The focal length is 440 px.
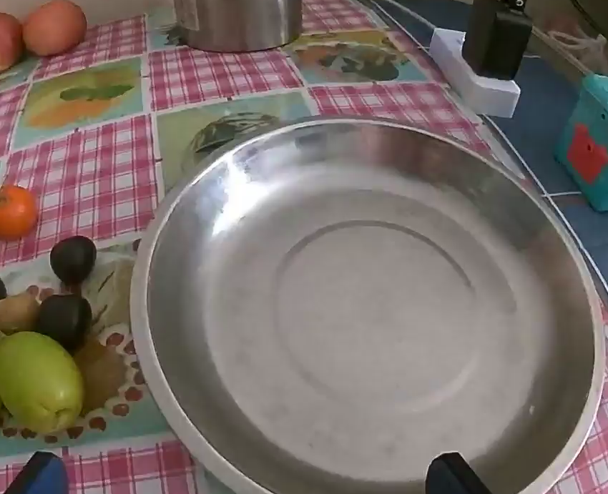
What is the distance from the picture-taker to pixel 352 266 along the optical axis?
0.771 ft

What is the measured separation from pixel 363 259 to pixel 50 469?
7.42 inches

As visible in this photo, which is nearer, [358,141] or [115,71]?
[358,141]

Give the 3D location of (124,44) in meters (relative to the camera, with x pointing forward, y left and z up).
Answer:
(0.408, 0.179, 0.226)

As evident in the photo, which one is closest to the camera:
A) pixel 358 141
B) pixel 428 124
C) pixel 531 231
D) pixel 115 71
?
pixel 531 231

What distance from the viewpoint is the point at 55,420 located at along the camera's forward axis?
15.1 cm

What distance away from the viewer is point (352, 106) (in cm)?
33.1

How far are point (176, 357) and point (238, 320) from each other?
4.3 centimetres

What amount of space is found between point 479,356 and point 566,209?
0.519 ft

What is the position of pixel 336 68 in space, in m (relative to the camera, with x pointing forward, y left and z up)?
(0.366, -0.032, 0.158)

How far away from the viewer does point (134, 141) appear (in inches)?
11.68

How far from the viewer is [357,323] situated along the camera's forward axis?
21.4 centimetres

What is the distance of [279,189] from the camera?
25.8 centimetres

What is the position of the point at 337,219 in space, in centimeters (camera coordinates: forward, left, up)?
(25.4, -1.9, 1.6)

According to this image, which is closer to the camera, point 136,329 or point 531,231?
point 136,329

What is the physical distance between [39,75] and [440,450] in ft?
1.546

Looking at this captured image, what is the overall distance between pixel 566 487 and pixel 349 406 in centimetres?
12.1

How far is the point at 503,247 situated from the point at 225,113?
8.41 inches

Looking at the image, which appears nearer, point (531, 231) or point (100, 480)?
point (100, 480)

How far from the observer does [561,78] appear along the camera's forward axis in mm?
435

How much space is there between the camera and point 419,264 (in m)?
0.239

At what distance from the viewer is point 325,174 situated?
0.268m

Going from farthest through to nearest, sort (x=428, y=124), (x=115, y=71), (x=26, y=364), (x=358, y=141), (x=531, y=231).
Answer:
1. (x=115, y=71)
2. (x=428, y=124)
3. (x=358, y=141)
4. (x=531, y=231)
5. (x=26, y=364)
